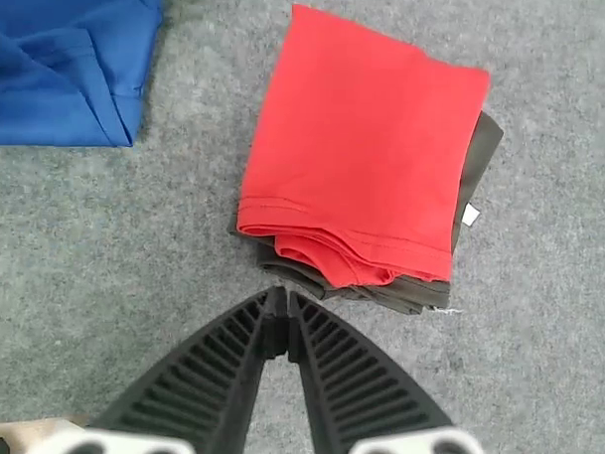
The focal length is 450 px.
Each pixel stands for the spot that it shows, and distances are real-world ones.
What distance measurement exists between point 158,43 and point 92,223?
4.71 inches

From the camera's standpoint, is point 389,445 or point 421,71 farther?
point 421,71

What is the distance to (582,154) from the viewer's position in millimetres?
413

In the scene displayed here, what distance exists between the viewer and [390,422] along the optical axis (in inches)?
3.18

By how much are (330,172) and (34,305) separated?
187 mm

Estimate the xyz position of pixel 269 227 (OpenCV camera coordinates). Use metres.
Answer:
(-0.019, 0.000, 0.261)

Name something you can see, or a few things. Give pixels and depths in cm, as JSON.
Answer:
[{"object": "dark shirt", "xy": [484, 158], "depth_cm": 33.1}, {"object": "red shirt", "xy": [363, 179], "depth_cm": 28.3}]

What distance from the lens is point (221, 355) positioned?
103mm

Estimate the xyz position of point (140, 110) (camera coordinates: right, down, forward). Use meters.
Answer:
(-0.098, -0.071, 0.277)

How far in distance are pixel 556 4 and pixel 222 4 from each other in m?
0.31

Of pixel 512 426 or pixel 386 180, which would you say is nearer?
pixel 386 180

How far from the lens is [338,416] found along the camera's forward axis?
3.28 inches

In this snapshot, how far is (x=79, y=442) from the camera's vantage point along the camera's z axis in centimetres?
7.1

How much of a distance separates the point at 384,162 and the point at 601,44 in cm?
30.8

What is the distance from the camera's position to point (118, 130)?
26.4 cm

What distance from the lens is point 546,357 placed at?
1.277 ft

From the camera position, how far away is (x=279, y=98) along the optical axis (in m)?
0.29

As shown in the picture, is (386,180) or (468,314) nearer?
(386,180)
